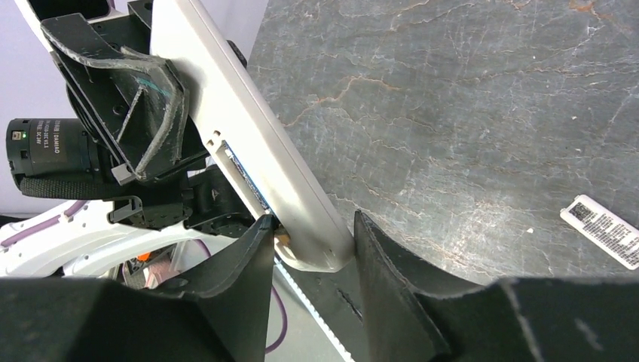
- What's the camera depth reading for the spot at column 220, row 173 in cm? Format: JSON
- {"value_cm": 41.4}
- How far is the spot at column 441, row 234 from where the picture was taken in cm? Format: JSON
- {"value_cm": 32.8}
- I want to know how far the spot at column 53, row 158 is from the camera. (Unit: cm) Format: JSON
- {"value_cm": 23.3}
